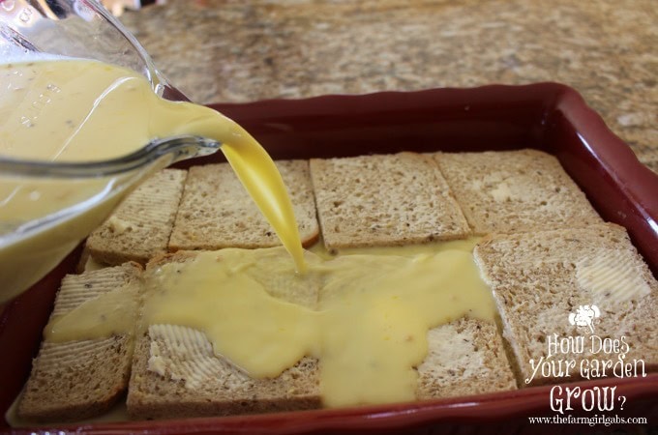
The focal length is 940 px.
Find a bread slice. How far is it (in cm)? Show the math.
Position in the image: (210, 375)
Edge pixels: (133, 367), (318, 375)
Size in the image = √((318 − 133)² + (375 − 367)²) = 185 px
True size ≈ 9.8 cm
Distance = focal length × true size ÷ size in the image = 940 × 9.8 ÷ 185 = 49.8 cm
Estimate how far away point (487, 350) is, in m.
0.509
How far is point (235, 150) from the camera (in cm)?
51.6
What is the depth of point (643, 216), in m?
0.556
